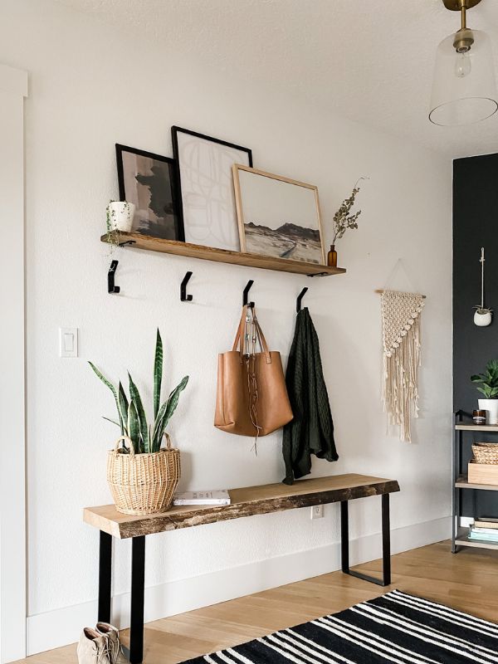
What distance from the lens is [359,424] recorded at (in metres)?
3.44

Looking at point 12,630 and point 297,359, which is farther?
point 297,359

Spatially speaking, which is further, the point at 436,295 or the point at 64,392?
the point at 436,295

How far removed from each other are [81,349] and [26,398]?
287 millimetres

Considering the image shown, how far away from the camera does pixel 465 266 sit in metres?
4.05

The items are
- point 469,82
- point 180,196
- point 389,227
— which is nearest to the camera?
point 469,82

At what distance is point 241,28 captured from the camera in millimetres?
2570

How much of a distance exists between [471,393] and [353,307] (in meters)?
1.12

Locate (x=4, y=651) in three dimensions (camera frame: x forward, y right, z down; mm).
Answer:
(2156, -852, 1115)

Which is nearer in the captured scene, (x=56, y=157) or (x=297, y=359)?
(x=56, y=157)

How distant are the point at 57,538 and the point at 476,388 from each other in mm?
2738

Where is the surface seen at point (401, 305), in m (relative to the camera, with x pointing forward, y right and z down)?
(3.69, 0.91, -0.16)

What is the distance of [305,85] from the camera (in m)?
3.09

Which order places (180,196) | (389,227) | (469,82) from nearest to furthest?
1. (469,82)
2. (180,196)
3. (389,227)

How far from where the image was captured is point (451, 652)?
7.33ft

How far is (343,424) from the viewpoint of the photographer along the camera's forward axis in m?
3.35

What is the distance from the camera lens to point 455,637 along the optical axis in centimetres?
237

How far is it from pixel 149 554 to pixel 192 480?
348mm

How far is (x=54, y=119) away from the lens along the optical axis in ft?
7.84

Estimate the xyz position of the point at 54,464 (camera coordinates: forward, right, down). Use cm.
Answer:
(233, -73, 50)

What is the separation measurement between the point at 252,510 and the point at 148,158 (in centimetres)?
153

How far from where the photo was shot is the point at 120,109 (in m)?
2.57

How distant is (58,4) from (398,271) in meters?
2.30
